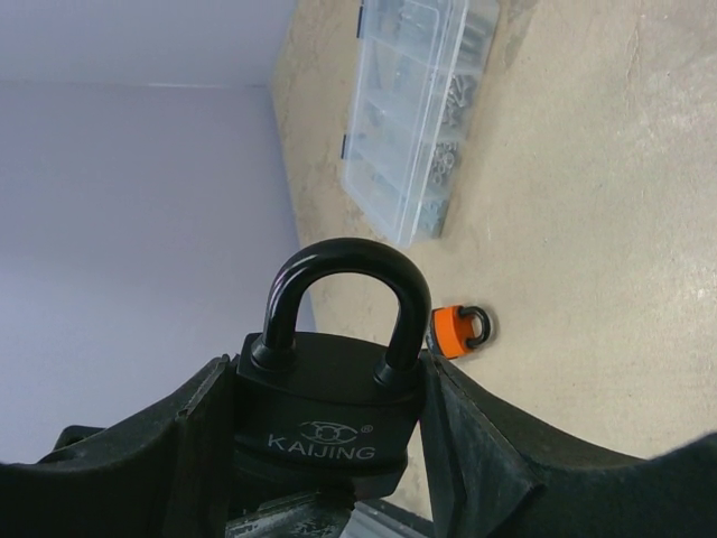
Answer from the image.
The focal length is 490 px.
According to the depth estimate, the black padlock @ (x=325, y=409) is 5.1 inches from the camera.
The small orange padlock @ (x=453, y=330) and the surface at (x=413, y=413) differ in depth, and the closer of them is the surface at (x=413, y=413).
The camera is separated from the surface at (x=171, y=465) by 3.1 inches.
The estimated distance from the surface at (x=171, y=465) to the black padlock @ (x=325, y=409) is 2.2 inches.
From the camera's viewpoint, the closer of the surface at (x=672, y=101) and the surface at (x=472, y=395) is the surface at (x=472, y=395).
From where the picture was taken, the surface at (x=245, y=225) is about 32.4 inches away.
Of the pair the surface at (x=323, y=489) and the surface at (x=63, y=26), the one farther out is the surface at (x=63, y=26).
